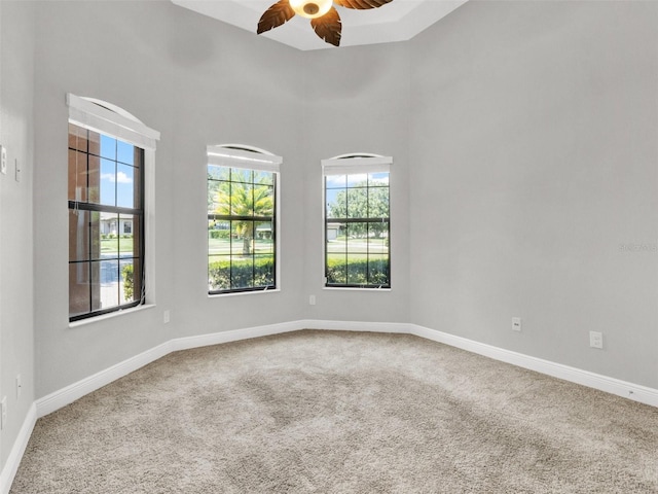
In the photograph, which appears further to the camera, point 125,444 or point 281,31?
point 281,31

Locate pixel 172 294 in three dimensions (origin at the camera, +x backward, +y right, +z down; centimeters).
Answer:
(-380, -159, 48)

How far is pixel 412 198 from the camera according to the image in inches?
176

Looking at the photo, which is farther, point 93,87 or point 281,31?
point 281,31

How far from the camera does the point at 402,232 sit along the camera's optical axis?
178 inches

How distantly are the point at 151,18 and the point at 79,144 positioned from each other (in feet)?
4.87

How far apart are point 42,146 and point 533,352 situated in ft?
13.6

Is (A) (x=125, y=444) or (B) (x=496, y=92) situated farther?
(B) (x=496, y=92)

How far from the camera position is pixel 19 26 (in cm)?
209

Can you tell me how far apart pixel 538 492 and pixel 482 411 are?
32.0 inches

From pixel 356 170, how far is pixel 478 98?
154 centimetres

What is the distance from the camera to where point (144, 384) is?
9.78 ft

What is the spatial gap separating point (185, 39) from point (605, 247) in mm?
4264

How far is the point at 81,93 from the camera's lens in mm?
2803

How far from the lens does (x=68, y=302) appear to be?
2.71m

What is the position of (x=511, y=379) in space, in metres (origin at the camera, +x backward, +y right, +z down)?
(-3.10, 1.51, 1.09)

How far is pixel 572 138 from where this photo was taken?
302 centimetres

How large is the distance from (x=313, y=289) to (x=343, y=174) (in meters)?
1.49

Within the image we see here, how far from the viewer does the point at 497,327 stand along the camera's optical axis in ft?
11.9

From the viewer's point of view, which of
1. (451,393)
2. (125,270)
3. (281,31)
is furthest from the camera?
(281,31)

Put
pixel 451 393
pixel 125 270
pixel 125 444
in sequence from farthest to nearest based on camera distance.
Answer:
pixel 125 270
pixel 451 393
pixel 125 444

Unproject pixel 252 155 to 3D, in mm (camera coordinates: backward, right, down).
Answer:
(-4312, -880, -1045)

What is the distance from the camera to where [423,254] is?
4.37 metres
